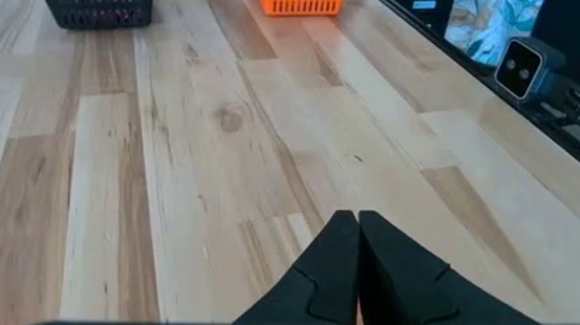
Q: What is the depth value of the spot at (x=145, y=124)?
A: 35.3cm
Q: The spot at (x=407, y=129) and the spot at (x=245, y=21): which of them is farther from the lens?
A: the spot at (x=245, y=21)
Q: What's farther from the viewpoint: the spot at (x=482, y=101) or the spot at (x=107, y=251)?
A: the spot at (x=482, y=101)
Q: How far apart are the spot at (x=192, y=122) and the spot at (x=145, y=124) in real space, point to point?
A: 3.4cm
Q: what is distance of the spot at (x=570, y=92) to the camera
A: 38.1cm
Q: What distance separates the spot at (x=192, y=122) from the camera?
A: 35.8cm
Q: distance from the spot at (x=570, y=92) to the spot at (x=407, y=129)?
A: 15.3cm
